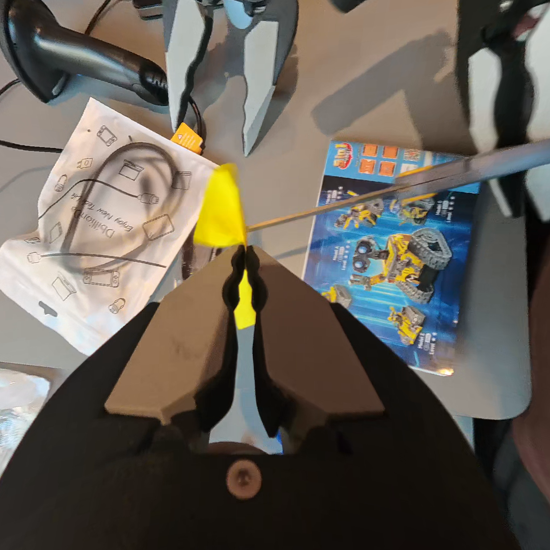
the spot at pixel (241, 227) depth - 140 millimetres
camera depth of the spot at pixel (371, 321) - 257 millimetres
range to the spot at pixel (369, 358) - 79 millimetres
the spot at pixel (371, 321) → the spot at pixel (358, 112) length - 193 millimetres
